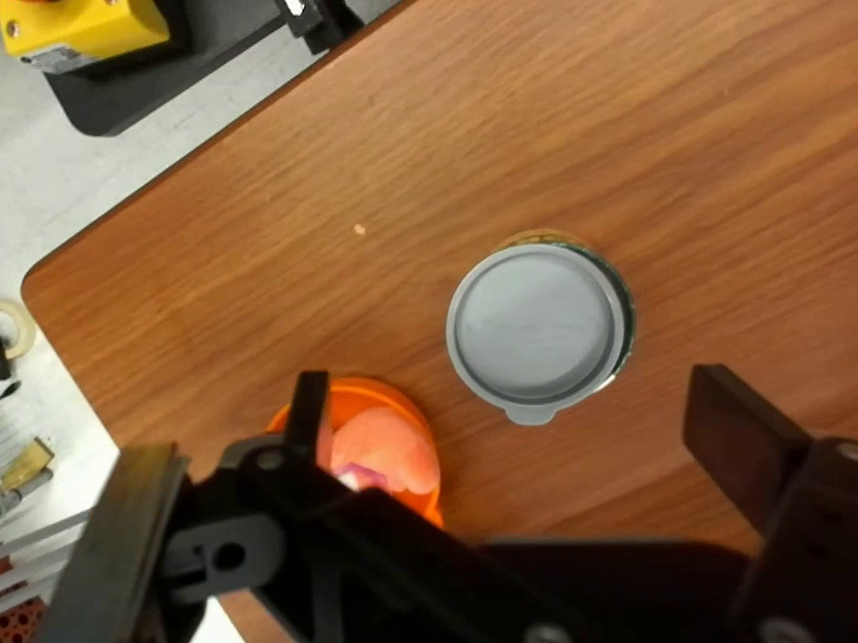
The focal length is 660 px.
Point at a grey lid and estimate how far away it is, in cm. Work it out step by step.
Position in the image: (534, 320)
Edge pixels: (460, 376), (610, 280)
Span in the image = sqrt((610 - 460)**2 + (376 - 280)**2) = 178 px
True span ~ 6.7 cm
Distance = focal length * true span / span in the image = 660 * 6.7 / 178 = 24.8 cm
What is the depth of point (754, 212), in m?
0.281
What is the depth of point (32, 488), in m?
1.253
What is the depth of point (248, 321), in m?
0.339
